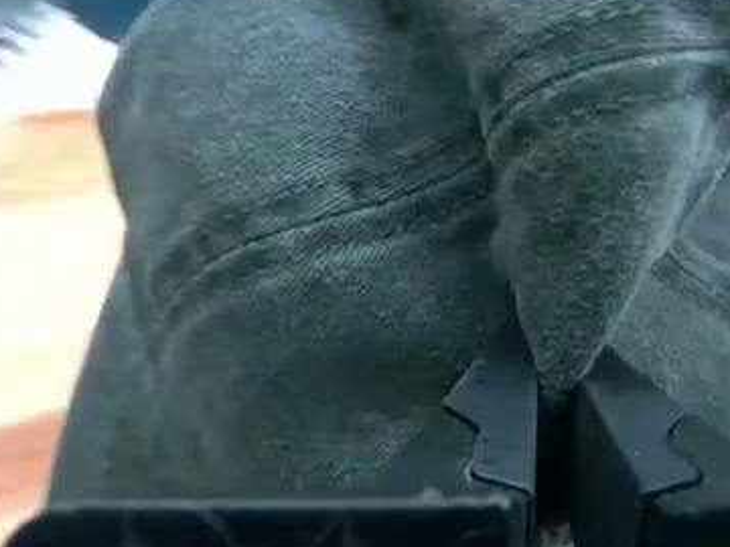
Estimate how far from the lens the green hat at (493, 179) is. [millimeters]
roughly 98 millimeters
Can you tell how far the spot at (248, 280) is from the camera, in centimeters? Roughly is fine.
roughly 11 centimeters
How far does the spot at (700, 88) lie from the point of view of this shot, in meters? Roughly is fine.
roughly 0.08 meters
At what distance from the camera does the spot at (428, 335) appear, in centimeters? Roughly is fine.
roughly 10 centimeters
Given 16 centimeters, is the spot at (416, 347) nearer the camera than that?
yes
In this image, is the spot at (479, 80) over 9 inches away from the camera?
no
